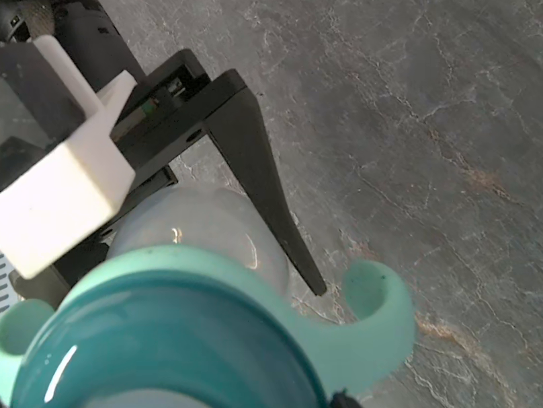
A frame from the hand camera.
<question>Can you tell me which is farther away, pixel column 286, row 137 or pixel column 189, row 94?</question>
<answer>Pixel column 286, row 137</answer>
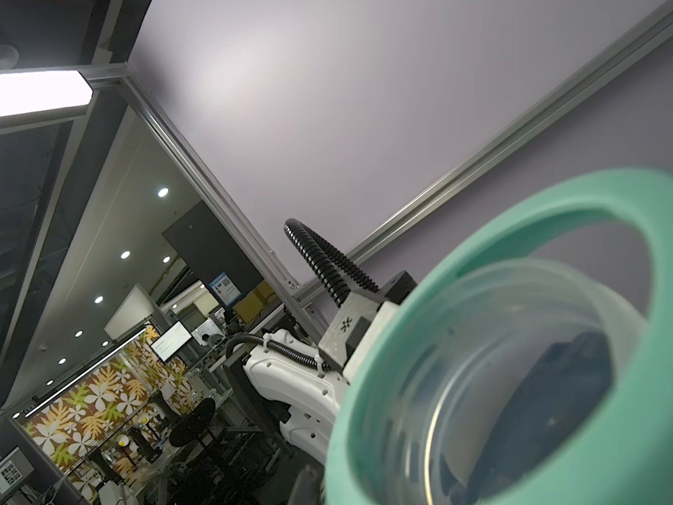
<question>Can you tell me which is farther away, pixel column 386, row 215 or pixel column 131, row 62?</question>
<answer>Pixel column 131, row 62</answer>
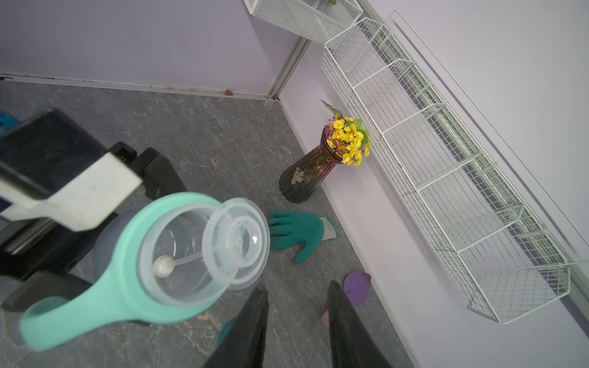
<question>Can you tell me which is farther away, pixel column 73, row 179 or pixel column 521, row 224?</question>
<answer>Pixel column 521, row 224</answer>
